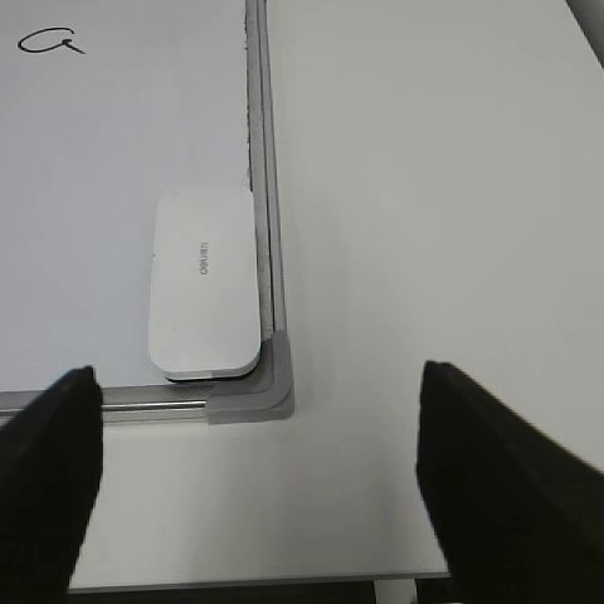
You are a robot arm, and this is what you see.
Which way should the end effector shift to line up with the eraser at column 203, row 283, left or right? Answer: left
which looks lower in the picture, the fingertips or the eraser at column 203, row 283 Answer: the fingertips
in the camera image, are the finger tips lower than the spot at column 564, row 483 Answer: no
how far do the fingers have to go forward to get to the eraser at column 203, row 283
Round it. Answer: 21 cm
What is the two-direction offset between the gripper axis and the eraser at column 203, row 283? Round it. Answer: 3 cm to the left, 7 cm down
